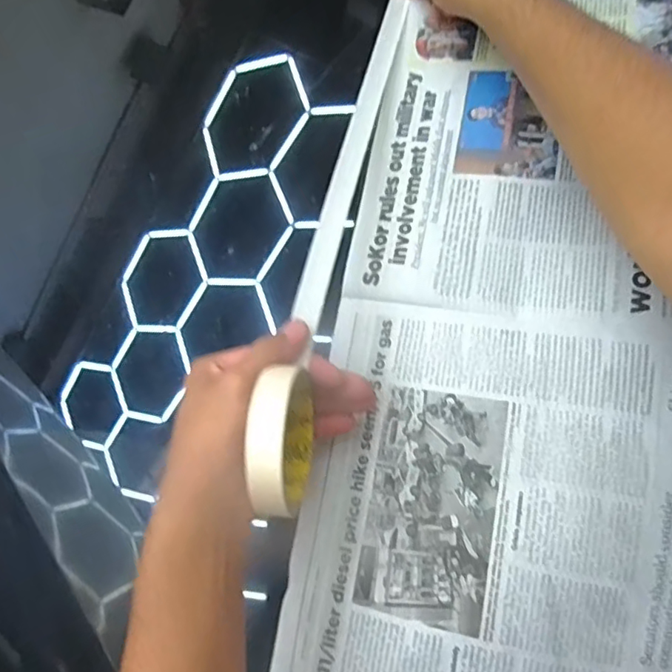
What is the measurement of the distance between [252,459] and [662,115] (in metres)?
0.268

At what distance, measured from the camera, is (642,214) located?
286 millimetres

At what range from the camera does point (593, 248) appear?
386 mm

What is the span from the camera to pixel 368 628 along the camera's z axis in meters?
0.355

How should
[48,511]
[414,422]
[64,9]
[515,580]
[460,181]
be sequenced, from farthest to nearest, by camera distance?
[64,9], [48,511], [460,181], [414,422], [515,580]

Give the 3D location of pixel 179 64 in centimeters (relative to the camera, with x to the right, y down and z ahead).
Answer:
(-69.6, -120.7, 245.1)

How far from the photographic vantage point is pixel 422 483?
371 mm

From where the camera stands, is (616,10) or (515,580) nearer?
(515,580)

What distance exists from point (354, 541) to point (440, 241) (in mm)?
223

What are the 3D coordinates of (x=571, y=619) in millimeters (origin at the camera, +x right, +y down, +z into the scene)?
(141, 170, 330)

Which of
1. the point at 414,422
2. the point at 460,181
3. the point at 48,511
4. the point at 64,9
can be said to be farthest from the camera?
the point at 64,9

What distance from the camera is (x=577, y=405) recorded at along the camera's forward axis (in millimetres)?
352

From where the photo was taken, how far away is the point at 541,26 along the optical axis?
0.336 meters

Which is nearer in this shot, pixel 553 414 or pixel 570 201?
pixel 553 414

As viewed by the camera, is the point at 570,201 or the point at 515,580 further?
the point at 570,201

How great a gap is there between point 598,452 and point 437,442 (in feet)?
0.327

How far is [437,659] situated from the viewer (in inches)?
13.36

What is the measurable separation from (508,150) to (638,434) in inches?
8.90

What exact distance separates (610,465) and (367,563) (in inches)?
6.59

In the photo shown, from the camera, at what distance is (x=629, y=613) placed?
32.8 centimetres

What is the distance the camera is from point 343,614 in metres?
0.362

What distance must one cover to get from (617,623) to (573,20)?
1.189 ft

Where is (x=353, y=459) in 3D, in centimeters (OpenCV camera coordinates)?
(1.2, 8.7, 38.9)
